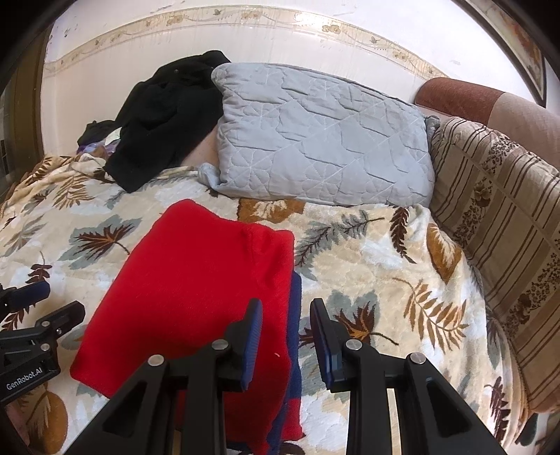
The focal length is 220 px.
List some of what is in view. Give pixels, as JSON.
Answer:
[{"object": "striped cushion", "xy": [497, 217]}]

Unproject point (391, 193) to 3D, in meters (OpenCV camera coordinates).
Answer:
(0.239, -0.118, 0.427)

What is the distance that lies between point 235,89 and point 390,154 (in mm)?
374

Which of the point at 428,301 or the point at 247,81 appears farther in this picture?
the point at 247,81

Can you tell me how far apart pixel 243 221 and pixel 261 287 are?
0.166 meters

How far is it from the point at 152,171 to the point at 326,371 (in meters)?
0.504

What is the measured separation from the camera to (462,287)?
0.291 metres

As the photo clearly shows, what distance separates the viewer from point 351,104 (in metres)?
0.401

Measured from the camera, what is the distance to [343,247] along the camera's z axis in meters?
0.331

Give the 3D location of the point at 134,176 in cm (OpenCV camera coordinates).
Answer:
(-32.9, -15.3, 37.5)

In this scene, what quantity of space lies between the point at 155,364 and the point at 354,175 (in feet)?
1.391

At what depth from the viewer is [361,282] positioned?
288 millimetres

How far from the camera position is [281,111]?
14.51 inches

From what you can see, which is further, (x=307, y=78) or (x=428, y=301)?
(x=307, y=78)

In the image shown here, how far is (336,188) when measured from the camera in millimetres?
396

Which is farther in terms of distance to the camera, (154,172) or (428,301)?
(154,172)

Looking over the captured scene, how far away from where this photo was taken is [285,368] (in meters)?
0.141

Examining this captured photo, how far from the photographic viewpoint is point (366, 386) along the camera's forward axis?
54 millimetres
